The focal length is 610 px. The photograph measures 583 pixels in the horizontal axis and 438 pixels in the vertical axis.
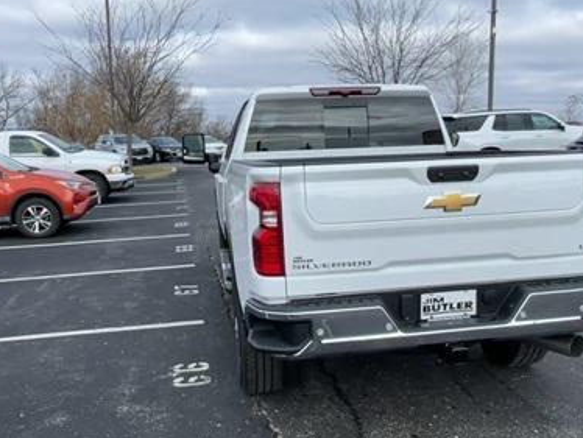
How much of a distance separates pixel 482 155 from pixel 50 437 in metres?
3.06

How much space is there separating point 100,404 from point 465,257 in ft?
8.62

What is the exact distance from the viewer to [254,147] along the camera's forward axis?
18.1ft

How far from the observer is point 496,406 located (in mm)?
3761

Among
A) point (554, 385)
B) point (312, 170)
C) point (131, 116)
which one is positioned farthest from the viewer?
point (131, 116)

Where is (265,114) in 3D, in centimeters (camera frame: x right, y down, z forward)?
(-22, -91, 548)

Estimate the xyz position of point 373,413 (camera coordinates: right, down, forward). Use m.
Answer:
(0.52, 1.24, 3.75)

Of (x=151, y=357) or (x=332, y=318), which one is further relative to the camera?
(x=151, y=357)

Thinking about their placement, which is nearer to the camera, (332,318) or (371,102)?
(332,318)

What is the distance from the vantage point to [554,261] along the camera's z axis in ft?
11.0

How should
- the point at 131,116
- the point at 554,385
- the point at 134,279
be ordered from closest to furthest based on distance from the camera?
the point at 554,385 → the point at 134,279 → the point at 131,116

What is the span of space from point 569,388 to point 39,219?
9.67 m

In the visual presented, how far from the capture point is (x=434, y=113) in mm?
5385

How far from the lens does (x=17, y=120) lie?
46.2m

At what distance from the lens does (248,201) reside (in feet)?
10.5

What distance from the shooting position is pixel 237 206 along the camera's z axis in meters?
3.76

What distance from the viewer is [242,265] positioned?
3.66 meters

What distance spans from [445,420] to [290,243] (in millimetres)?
1551

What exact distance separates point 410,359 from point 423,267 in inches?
65.1

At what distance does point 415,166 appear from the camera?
3145 millimetres

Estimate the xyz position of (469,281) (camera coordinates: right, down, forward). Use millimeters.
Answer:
(979, 340, 3259)

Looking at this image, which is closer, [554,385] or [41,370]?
[554,385]

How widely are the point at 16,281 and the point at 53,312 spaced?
5.93 ft
